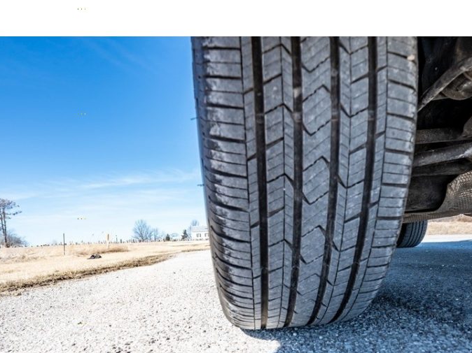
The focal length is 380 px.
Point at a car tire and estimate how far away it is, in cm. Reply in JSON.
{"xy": [304, 171], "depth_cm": 44.1}
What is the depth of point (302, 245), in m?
0.48
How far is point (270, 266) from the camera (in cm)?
49.4
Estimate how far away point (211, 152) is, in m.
0.42
